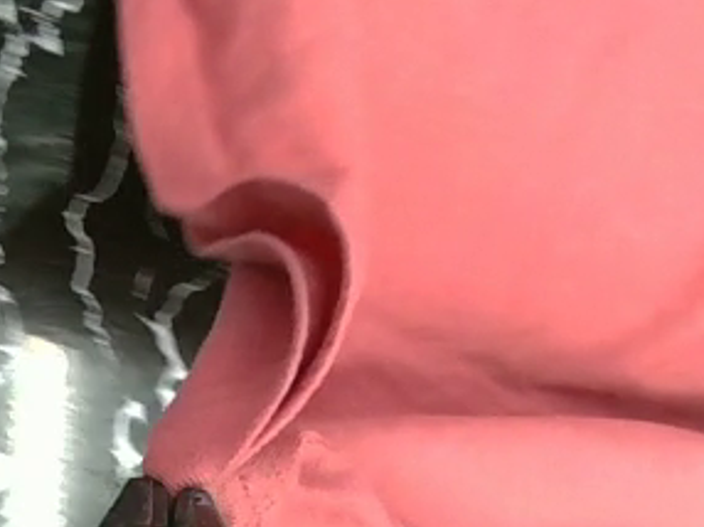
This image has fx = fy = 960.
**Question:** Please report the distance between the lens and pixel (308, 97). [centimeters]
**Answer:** 27.4

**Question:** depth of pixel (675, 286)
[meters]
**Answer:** 0.347

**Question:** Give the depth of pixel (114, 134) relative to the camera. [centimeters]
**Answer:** 26.6

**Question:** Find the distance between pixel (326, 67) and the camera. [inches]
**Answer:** 10.8

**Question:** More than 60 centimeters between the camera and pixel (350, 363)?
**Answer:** no

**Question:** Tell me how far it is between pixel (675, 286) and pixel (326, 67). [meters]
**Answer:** 0.150

